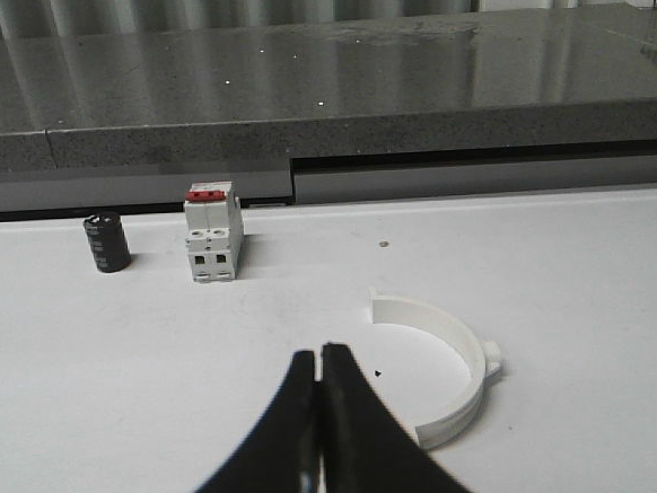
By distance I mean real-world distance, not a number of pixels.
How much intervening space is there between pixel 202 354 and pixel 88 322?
0.106 m

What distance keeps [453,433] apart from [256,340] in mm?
153

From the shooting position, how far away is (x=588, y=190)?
59.0cm

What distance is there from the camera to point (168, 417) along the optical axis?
0.340m

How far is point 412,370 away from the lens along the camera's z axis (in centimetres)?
36.7

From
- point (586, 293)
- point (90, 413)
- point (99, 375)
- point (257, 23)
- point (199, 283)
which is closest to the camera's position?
point (90, 413)

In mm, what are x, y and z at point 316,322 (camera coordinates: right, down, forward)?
(-9, 57, 417)

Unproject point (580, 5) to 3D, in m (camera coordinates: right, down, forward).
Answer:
(0.482, -0.462, 1.076)

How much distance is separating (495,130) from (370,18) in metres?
0.592

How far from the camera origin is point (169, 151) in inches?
21.52

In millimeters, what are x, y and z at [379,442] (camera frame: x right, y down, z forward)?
(7, 27, 78)

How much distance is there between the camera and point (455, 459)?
12.04 inches

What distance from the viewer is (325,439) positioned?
0.095 metres

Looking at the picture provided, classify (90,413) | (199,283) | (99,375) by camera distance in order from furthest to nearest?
1. (199,283)
2. (99,375)
3. (90,413)

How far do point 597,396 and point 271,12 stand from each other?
2.951 feet

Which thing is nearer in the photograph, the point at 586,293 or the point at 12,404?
the point at 12,404

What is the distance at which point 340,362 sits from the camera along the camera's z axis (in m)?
0.105

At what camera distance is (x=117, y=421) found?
34.0 cm

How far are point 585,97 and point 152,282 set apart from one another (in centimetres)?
44.5

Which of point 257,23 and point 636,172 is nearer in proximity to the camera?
point 636,172

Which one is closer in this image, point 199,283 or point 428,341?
point 428,341

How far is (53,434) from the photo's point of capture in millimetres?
333
